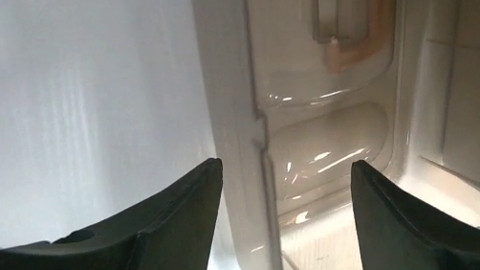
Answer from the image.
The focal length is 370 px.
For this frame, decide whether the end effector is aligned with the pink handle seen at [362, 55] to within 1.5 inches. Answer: no
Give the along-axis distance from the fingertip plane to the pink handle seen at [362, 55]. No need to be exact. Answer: around 14 centimetres
